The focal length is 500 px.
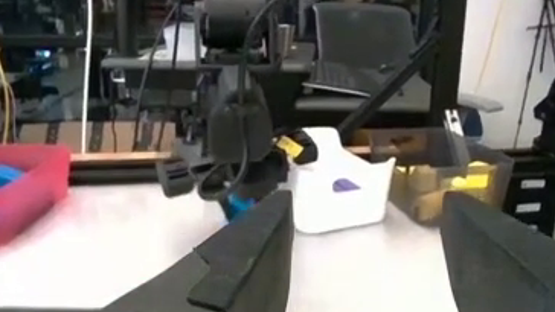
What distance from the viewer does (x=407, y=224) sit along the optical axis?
0.634m

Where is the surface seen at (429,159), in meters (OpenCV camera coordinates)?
(0.240, 0.005, 0.768)

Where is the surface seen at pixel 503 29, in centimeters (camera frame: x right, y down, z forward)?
(161.6, -90.1, 336.0)

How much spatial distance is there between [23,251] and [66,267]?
7.1 centimetres

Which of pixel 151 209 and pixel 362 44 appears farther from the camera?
pixel 362 44

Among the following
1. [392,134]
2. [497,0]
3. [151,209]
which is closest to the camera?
[151,209]

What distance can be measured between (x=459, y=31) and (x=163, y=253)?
1.904 ft

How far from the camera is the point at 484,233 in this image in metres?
0.080

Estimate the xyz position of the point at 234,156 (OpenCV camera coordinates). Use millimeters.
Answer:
(-39, 0, 459)

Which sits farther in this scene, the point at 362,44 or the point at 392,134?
the point at 362,44

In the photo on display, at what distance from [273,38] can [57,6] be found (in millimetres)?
3103

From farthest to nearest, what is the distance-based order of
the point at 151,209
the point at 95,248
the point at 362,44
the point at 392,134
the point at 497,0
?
the point at 497,0 > the point at 362,44 > the point at 392,134 > the point at 151,209 > the point at 95,248

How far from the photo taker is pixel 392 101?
3.307 ft

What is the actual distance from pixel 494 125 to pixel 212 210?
132.74 inches

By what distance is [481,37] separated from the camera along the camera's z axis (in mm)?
3378

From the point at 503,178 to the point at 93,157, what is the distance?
0.626 m

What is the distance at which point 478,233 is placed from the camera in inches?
3.26

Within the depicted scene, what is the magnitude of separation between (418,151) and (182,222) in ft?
1.266

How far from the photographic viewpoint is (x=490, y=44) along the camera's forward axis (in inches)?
133.55

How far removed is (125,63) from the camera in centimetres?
115.3

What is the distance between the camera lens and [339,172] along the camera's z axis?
59.1 centimetres

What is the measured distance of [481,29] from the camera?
3364 mm

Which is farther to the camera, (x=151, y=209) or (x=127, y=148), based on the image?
(x=127, y=148)
